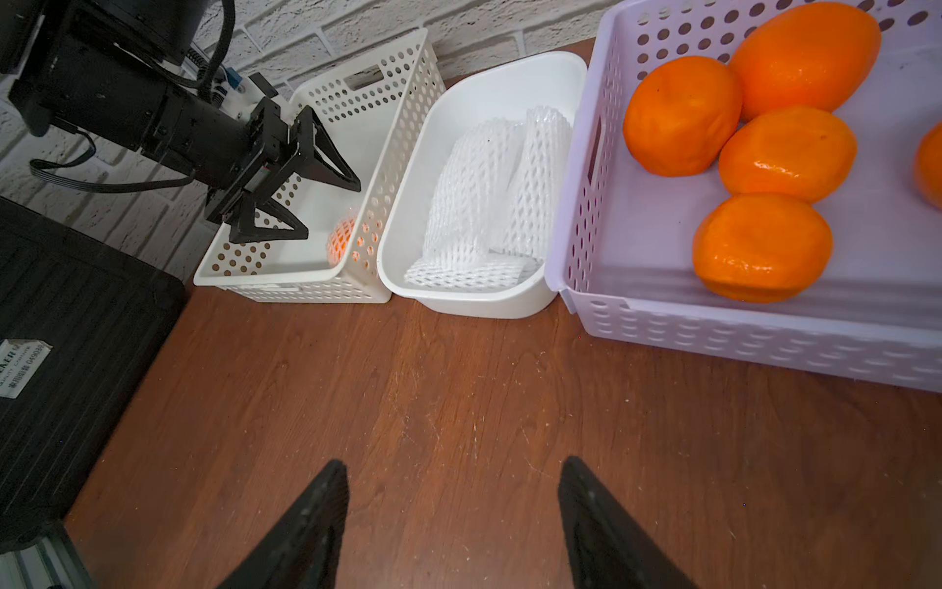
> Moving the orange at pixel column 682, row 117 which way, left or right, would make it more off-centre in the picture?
Right.
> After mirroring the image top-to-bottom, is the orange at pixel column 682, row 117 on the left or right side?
Right.
